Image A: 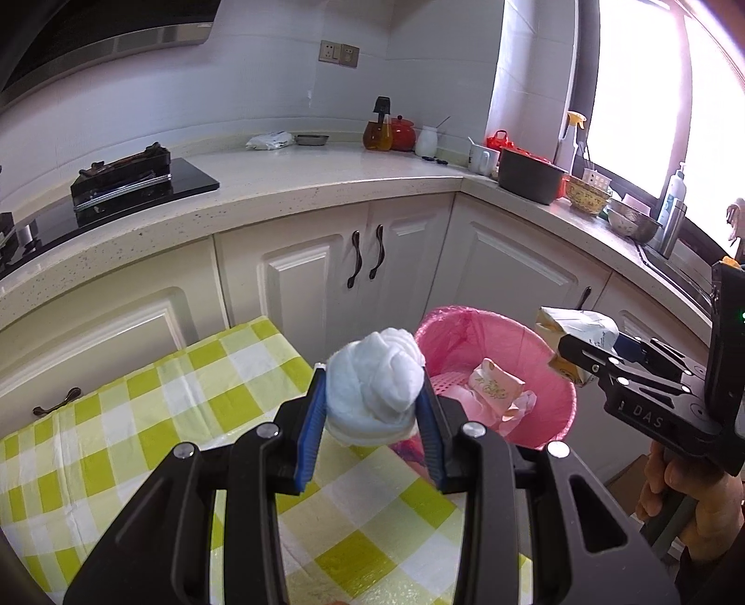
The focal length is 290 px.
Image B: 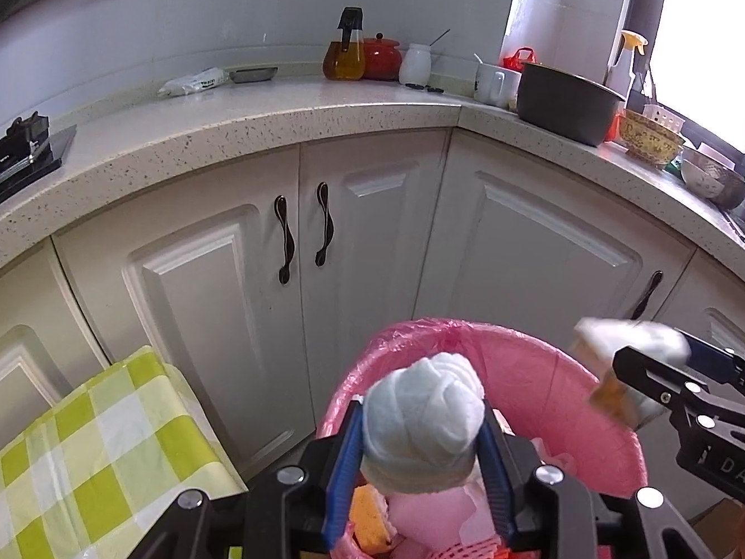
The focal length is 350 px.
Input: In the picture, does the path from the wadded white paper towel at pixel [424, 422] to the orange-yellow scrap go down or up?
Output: Down
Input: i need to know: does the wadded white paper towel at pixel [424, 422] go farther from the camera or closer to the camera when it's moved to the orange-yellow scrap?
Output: Farther
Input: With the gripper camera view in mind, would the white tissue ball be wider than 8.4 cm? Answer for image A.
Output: Nope
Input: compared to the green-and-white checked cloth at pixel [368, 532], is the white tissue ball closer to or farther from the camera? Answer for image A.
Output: Closer
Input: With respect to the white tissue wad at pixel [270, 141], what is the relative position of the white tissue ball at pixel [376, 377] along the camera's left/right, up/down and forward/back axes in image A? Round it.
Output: 28 cm right, 49 cm down and 57 cm back
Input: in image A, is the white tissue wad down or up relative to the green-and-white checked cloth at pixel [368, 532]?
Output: Up
